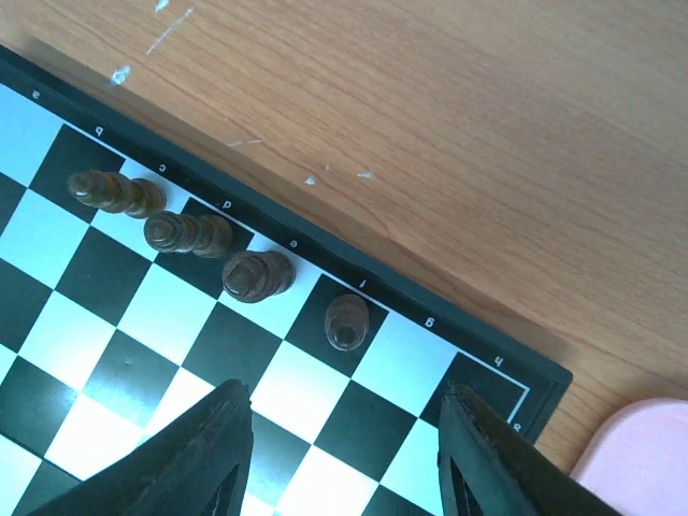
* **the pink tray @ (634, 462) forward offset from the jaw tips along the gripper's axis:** 2.2 in
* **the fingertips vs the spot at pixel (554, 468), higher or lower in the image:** higher
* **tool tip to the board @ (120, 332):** 4.8 in
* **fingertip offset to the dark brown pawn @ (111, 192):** left: 3.1 in, up: 1.2 in, forward: 2.4 in
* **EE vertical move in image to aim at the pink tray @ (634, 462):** down
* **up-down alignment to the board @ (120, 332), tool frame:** down: 1.3 in
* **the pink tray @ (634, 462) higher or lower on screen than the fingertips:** lower
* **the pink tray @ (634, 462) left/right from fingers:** right: 4.9 in
